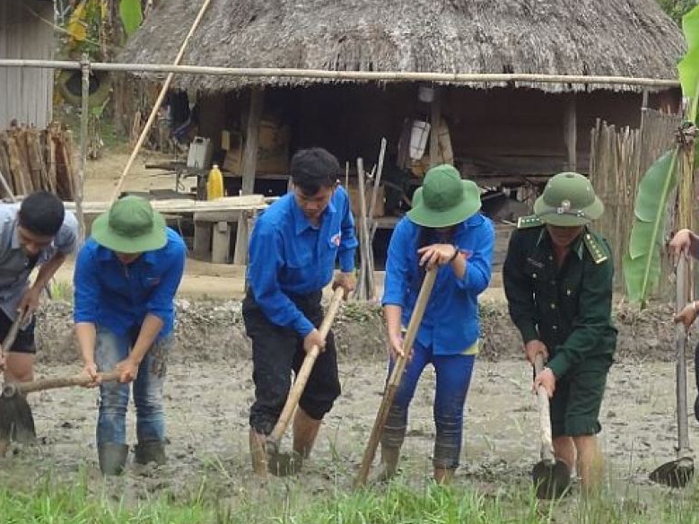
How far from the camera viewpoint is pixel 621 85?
13.3 metres

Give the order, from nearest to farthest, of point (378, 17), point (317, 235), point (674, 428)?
point (317, 235) → point (674, 428) → point (378, 17)

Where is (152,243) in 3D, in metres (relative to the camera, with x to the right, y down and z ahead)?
(-0.81, -0.08, 6.49)

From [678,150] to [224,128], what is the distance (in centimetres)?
899

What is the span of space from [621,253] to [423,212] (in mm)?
5067

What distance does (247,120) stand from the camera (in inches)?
605

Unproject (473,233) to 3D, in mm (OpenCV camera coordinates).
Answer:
(507, -116, 6442)

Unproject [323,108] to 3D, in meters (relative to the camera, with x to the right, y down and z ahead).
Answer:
(-0.27, -1.58, 16.19)

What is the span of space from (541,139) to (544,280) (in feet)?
31.0

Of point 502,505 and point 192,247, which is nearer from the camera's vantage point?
point 502,505

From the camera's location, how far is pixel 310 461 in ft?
23.6

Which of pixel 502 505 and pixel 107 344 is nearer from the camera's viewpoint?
pixel 502 505

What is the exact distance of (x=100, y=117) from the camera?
87.9ft

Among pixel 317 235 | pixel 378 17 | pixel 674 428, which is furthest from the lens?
pixel 378 17

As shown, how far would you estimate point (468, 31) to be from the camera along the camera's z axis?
46.4 feet

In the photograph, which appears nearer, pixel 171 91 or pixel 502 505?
pixel 502 505

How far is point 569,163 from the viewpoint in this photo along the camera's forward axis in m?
14.6

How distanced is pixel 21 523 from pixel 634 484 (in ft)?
8.72

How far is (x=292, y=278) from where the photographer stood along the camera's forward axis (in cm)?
683

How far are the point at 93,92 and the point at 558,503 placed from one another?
61.3 ft

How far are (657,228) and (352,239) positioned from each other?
1.56 meters

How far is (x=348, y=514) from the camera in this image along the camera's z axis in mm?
5519

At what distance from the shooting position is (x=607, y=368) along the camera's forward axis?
6419mm
